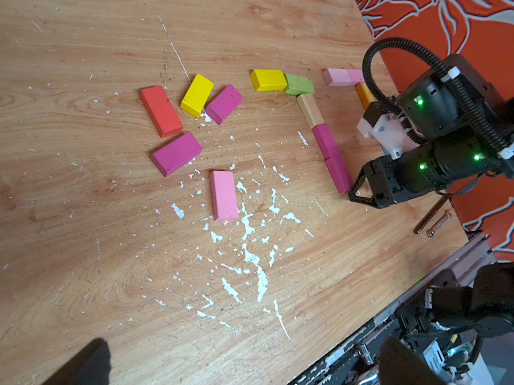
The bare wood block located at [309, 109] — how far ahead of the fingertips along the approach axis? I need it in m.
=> ~0.432 m.
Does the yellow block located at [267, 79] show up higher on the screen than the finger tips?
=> Yes.
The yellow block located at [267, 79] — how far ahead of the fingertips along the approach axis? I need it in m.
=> ~0.420 m.
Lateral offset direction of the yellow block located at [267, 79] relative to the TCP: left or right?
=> Right.
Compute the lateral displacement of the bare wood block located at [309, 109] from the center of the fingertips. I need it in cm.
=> Right by 11.7 cm.
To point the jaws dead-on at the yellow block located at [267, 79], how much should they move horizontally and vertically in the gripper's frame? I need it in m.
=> Right by 0.039 m; up by 0.051 m.
